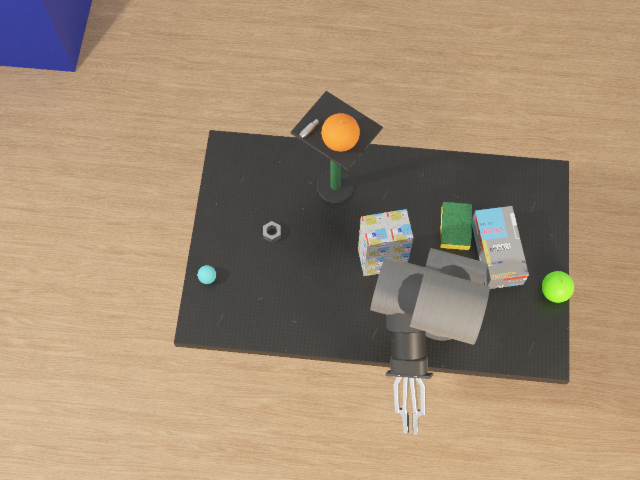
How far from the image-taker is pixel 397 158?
6.865 feet

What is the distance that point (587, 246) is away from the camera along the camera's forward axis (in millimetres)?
2951

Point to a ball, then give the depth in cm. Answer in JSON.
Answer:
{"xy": [206, 274], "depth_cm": 194.5}

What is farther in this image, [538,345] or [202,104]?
[202,104]

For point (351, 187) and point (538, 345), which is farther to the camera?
point (351, 187)

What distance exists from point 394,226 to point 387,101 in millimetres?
1410

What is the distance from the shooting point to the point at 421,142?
310.2cm

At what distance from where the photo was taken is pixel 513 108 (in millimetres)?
3150

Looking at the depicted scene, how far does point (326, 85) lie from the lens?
10.468 ft

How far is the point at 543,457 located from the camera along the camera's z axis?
269.4cm

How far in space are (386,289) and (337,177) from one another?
16.08 inches

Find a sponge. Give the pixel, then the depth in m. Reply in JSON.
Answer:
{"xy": [456, 225], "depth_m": 1.995}

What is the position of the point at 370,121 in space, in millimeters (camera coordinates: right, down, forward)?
(102, -239, 1825)

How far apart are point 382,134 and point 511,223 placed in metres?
1.216

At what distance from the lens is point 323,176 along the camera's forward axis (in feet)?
6.781

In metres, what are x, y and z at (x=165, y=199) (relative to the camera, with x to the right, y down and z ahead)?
(-0.516, -0.135, 3.025)

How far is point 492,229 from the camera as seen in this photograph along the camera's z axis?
6.415ft

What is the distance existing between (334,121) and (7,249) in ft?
5.327

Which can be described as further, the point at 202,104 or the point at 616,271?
the point at 202,104
